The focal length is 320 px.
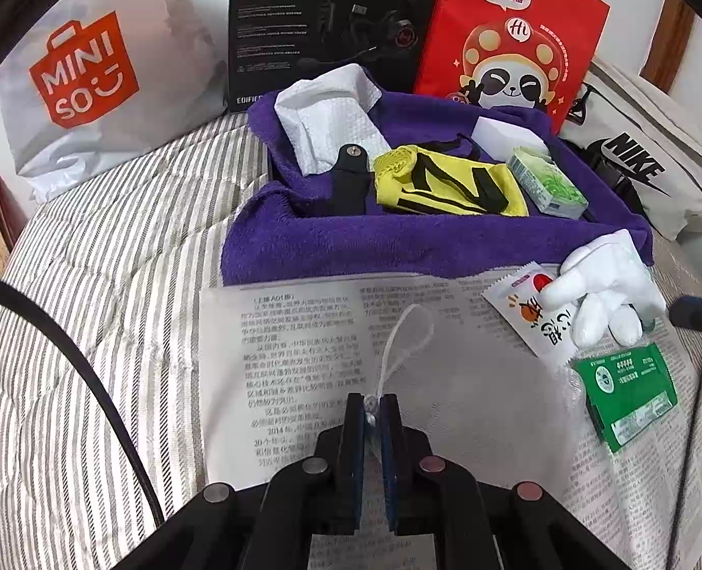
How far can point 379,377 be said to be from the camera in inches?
5.02

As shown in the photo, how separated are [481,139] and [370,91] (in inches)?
4.94

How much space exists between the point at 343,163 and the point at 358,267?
95 mm

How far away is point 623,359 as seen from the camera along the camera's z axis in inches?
5.46

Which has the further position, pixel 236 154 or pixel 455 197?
pixel 236 154

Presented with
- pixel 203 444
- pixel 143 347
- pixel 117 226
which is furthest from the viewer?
pixel 117 226

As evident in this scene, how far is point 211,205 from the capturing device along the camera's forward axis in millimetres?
196

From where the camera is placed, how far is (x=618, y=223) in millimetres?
226

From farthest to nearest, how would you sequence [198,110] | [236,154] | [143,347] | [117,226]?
[198,110]
[236,154]
[117,226]
[143,347]

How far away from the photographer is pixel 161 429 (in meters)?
0.106

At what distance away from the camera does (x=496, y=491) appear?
62mm

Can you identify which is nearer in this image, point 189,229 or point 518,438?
point 518,438

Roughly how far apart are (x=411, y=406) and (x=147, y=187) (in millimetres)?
250

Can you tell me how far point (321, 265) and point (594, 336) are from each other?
0.161m

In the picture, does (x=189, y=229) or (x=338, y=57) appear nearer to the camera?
(x=189, y=229)

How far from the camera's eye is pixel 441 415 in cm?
12.0

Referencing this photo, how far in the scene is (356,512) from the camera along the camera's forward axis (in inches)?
2.35

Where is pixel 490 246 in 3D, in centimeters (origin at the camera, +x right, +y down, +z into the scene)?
(7.6, -2.3, 16.0)

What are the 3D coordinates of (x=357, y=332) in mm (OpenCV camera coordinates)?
(3, 21, 140)

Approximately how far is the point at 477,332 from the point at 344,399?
0.248 ft

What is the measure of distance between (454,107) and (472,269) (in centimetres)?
22.6

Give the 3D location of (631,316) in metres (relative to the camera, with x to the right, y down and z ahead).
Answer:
(0.217, 0.016, 0.171)

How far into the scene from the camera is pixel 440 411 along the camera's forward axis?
12.1 centimetres
